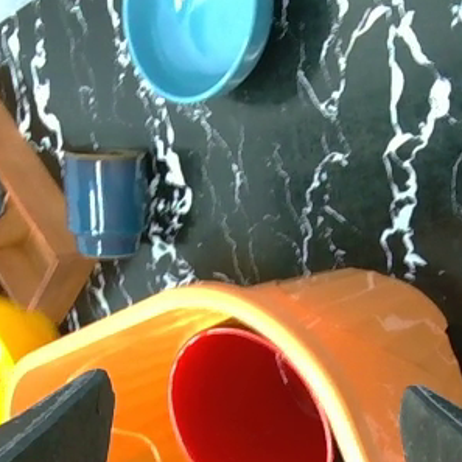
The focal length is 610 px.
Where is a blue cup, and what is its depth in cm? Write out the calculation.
Location: (103, 181)
Edge pixels: (105, 151), (105, 259)
Apparent span = 259 - 151 = 108 px
Actual span ≈ 8.3 cm
Depth = focal length * actual span / apparent span = 610 * 8.3 / 108 = 46.9 cm
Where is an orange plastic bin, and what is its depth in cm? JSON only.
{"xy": [363, 336], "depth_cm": 28.5}
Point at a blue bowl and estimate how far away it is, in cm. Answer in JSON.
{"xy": [196, 5], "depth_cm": 42.2}
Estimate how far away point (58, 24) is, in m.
0.532
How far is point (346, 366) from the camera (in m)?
0.251
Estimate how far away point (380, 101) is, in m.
0.369
